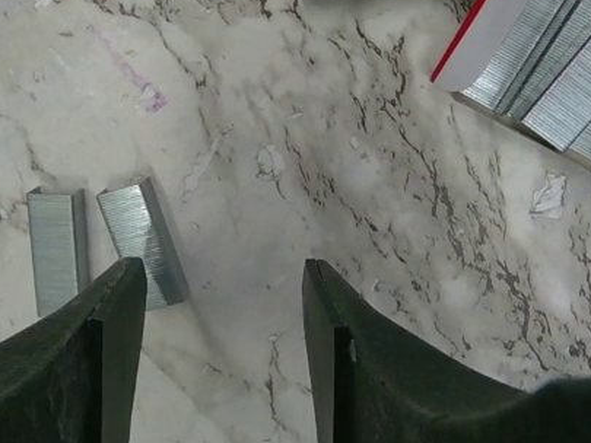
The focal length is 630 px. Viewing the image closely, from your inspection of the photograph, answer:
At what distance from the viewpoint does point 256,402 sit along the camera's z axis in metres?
0.18

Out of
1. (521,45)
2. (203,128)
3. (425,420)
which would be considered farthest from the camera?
(203,128)

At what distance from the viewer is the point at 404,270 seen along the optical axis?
0.547 ft

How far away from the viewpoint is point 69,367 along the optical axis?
0.09 meters

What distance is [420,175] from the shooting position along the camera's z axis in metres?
0.16

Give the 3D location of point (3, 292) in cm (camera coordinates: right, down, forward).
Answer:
(-8.3, 2.0, 17.4)

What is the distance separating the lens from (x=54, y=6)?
149 millimetres

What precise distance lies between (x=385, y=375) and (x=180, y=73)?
9.9cm

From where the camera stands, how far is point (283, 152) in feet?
0.52

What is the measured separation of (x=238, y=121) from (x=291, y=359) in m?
0.07

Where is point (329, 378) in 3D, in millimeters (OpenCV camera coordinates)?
(5, 26, 109)

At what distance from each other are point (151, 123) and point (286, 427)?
0.09 metres

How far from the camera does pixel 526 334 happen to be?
171mm

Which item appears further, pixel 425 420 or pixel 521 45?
pixel 521 45

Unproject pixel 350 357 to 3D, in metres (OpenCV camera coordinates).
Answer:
(0.007, 0.019, 0.089)

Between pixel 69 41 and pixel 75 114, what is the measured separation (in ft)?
0.06

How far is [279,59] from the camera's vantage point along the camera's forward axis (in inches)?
5.95

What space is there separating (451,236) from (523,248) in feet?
0.06

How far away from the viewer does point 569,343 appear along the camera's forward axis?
171 millimetres

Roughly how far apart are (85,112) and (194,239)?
4.3cm

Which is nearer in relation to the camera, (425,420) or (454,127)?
(425,420)

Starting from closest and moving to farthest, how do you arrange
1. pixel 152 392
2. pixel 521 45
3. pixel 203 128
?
pixel 521 45, pixel 203 128, pixel 152 392

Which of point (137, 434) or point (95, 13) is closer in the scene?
point (95, 13)
